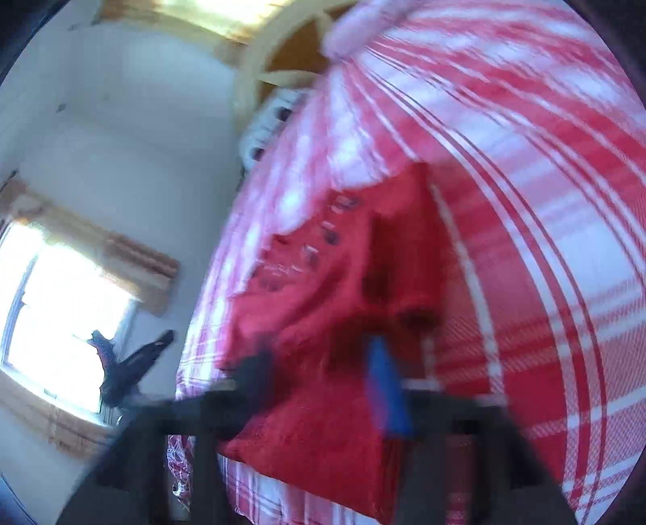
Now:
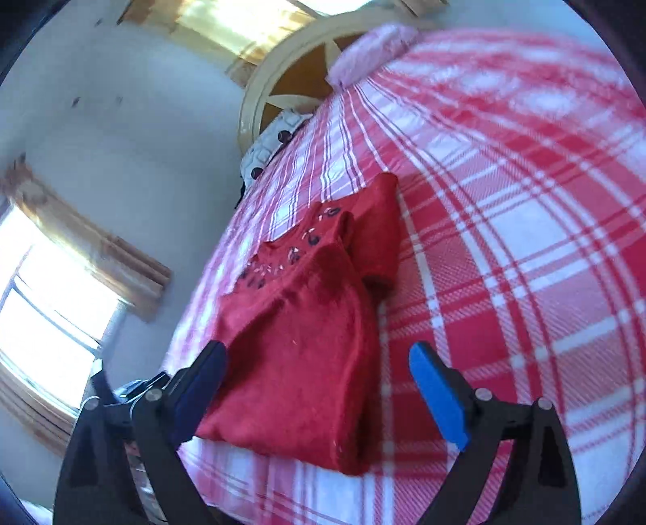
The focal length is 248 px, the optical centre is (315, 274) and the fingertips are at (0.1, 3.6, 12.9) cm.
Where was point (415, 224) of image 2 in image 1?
[460, 230]
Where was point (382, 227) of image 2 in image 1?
[422, 238]
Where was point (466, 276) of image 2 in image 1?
[528, 312]
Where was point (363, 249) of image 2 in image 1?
[399, 265]
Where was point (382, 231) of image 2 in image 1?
[424, 243]
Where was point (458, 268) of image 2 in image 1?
[519, 300]
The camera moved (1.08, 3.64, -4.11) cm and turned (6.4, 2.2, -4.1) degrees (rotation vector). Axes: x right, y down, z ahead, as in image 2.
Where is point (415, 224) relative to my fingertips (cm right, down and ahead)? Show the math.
Match in image 1: (460, 230)
Lens distortion: large, but it has little effect on this depth
With the camera's turn undone = (460, 230) rotated by (-6.4, -2.2, 4.1) degrees = (448, 268)
Parallax in y = 268 − 224 = 44 px
Pixels from centre = 268 − 274 = -6 px
Depth = (focal length × move down − pixels from centre × move ahead) ÷ parallax = (248 × 3.64 − (-6) × (-4.11)) ÷ 44 = (902.72 − 24.66) ÷ 44 = 878.06 ÷ 44 = 20.0 cm
Right of the camera ≈ 8.8 cm
Down from the camera ≈ -4.3 cm
Offset = (right, down, depth) − fingertips = (8.8, -4.3, 20.0) − (0.1, 3.6, 12.9) = (8.7, -7.9, 7.1) cm
If I closed now, would that point be between the fingertips? no
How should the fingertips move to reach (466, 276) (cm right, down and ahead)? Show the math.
Match in image 1: (528, 312)
Lens distortion: too large to triangulate
Depth by eye ≈ 13.3 cm
Right of the camera ≈ 9.4 cm
Down from the camera ≈ 0.1 cm
Offset = (right, down, depth) − fingertips = (9.4, 0.1, 13.3) − (0.1, 3.6, 12.9) = (9.3, -3.5, 0.4) cm
If I closed now, would that point be between the fingertips? no
